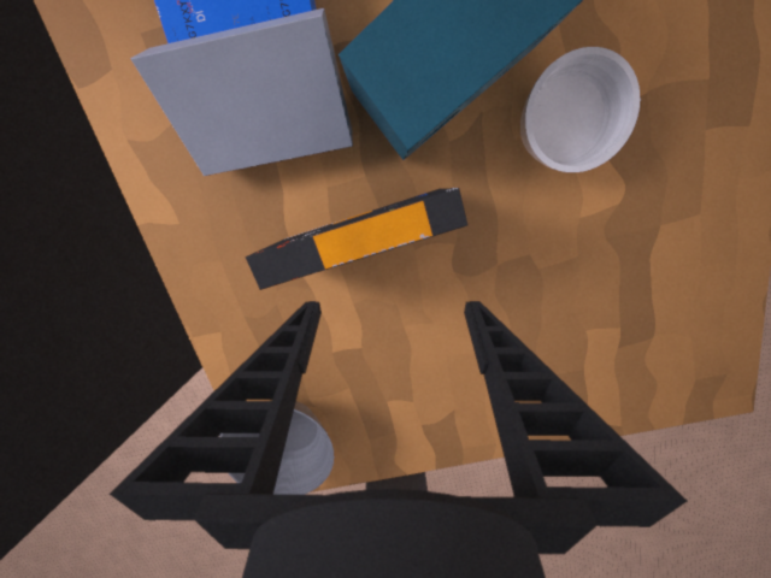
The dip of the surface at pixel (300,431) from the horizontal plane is 0°.
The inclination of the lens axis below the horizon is 73°.
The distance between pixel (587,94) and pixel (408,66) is 5.6 inches.
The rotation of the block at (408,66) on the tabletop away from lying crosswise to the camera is 39°.
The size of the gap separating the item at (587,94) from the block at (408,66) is 0.6 inches.
